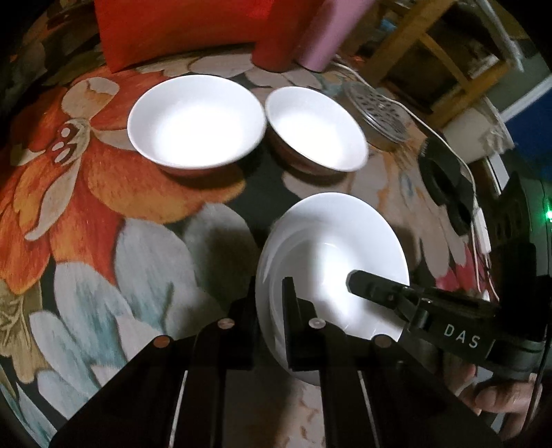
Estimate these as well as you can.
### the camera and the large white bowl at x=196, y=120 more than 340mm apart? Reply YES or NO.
NO

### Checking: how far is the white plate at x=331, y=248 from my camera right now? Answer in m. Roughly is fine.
0.15m

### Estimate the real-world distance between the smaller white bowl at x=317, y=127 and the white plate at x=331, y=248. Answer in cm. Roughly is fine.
14cm

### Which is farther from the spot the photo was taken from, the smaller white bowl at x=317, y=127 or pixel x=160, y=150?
the smaller white bowl at x=317, y=127

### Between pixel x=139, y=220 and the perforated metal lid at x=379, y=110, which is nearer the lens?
pixel x=139, y=220

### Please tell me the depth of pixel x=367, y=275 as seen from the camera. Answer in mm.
138mm

